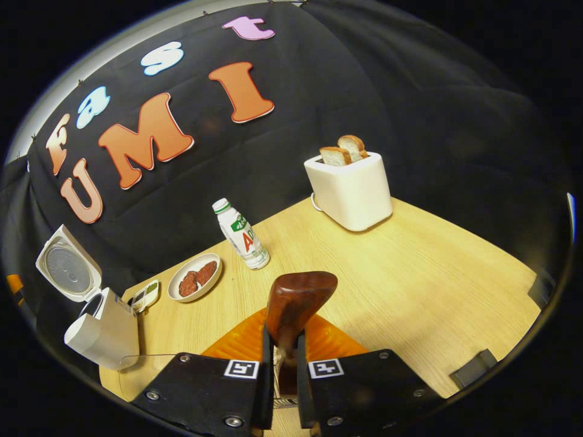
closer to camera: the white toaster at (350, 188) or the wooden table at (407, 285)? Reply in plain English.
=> The wooden table is nearer the lens.
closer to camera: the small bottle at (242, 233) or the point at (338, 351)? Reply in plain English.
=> The point at (338, 351) is nearer the lens.
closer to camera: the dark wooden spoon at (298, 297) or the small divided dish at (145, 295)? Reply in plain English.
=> The dark wooden spoon is nearer the lens.
